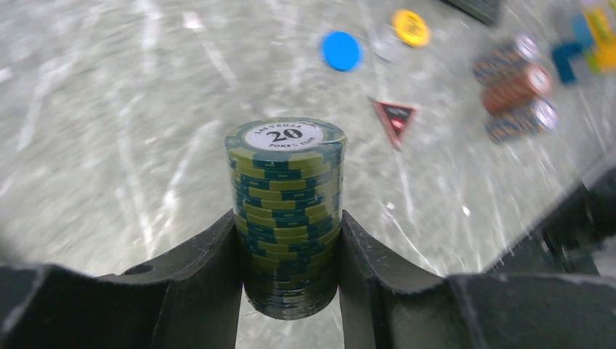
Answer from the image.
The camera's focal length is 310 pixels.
**Question:** The blue disc seen at (341,49) — depth in cm? Number only.
**Answer:** 37.5

**Question:** Tell me how wide the blue disc seen at (341,49) is. Measure in cm. Number only.
**Answer:** 4.9

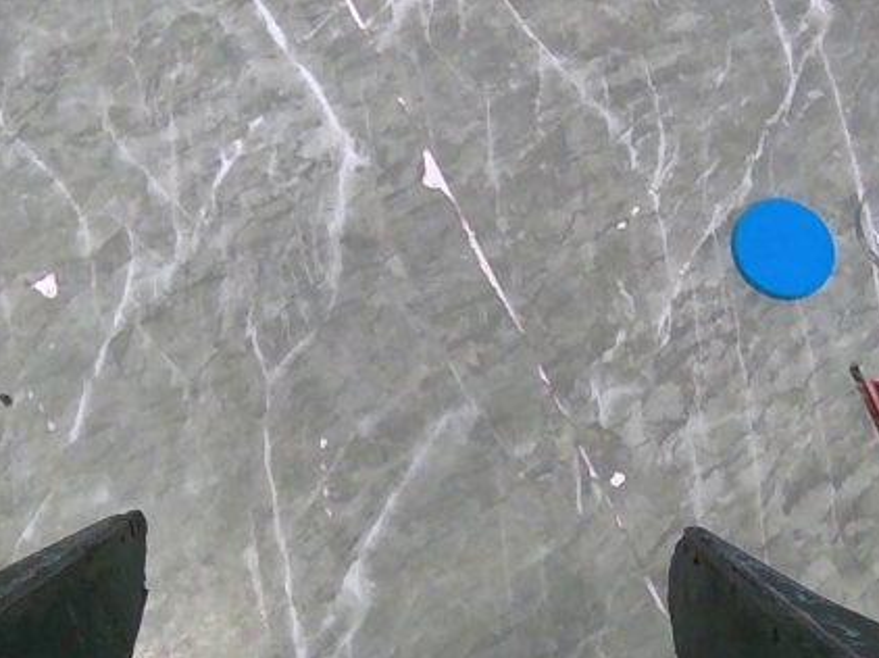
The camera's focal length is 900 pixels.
**Question:** The blue disc — depth in cm? Number only.
**Answer:** 42.7

